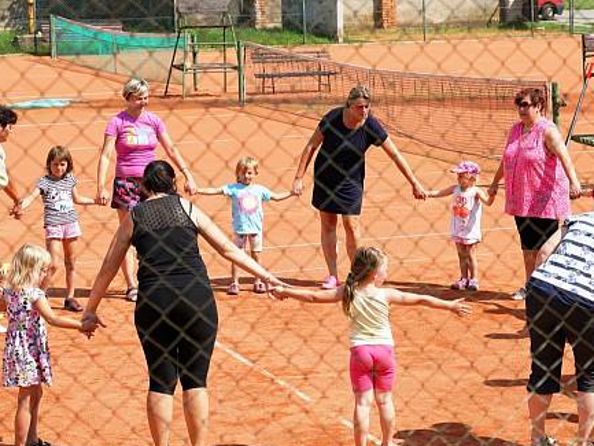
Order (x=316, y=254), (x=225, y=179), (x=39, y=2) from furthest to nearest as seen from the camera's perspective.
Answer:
(x=39, y=2) > (x=225, y=179) > (x=316, y=254)

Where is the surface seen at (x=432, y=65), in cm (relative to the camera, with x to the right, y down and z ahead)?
(302, -350, 3155)

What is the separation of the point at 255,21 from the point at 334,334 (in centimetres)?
2223

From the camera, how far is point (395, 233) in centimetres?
1392

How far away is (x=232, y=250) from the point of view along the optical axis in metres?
6.71

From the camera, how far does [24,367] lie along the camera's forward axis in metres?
7.44

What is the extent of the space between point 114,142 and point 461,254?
296 cm

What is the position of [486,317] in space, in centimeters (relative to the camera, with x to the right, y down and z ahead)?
(142, 71, 1063)

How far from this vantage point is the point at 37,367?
294 inches

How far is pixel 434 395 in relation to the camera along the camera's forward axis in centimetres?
870

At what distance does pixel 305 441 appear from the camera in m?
7.88

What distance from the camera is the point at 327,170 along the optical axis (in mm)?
10893

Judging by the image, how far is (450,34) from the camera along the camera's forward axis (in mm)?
31110

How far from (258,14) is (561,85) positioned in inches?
301

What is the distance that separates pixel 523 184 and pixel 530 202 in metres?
0.14

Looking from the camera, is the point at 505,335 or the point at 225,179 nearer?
the point at 505,335

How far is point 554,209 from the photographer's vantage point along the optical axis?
32.9ft

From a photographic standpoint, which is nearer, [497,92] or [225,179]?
[225,179]

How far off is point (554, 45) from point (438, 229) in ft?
67.6

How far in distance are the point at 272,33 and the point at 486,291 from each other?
21.7 meters

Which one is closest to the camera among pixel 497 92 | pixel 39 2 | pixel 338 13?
pixel 497 92

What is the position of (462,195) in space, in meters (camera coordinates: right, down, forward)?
(1.31, -0.22, 11.22)
